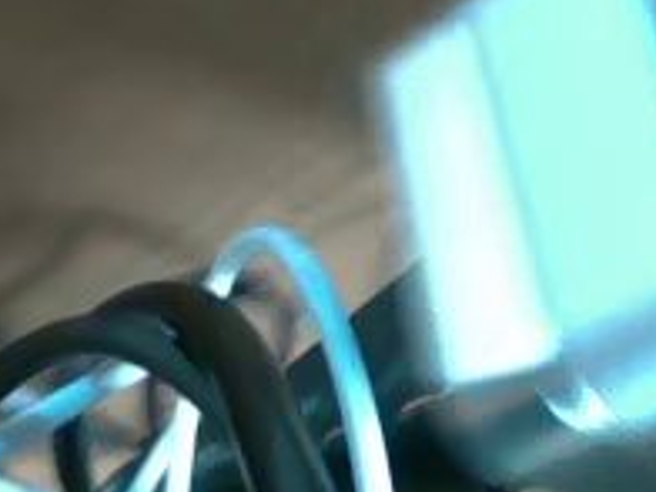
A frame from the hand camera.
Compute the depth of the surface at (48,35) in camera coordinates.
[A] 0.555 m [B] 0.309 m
B
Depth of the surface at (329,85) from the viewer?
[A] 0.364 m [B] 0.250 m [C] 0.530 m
A
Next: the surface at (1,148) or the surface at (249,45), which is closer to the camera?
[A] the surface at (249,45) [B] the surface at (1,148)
B
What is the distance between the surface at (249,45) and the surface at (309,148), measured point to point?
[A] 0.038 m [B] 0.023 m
A
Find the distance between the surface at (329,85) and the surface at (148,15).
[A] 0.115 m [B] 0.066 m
B
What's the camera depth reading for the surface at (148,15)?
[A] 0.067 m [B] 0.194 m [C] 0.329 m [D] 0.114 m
C
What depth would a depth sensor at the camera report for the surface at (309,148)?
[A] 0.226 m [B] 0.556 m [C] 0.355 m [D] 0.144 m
C
